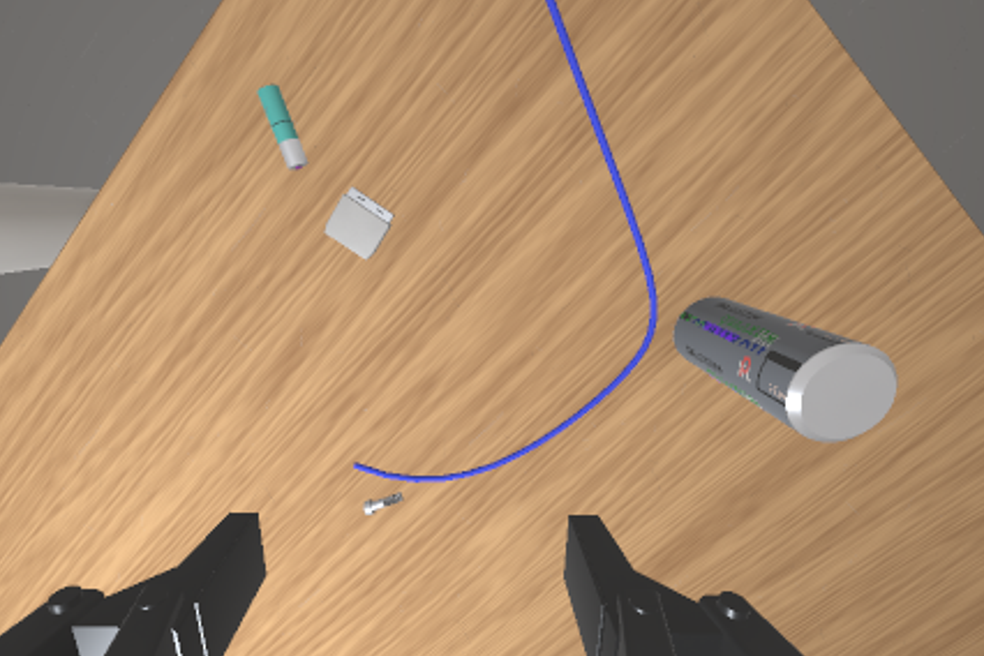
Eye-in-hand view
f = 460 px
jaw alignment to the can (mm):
177 right, 0 up
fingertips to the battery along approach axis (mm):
240
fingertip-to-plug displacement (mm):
59 left, 70 up, 242 forward
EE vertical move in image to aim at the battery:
up
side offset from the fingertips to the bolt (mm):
52 left
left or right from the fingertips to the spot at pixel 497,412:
right
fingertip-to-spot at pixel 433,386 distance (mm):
262
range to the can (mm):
229
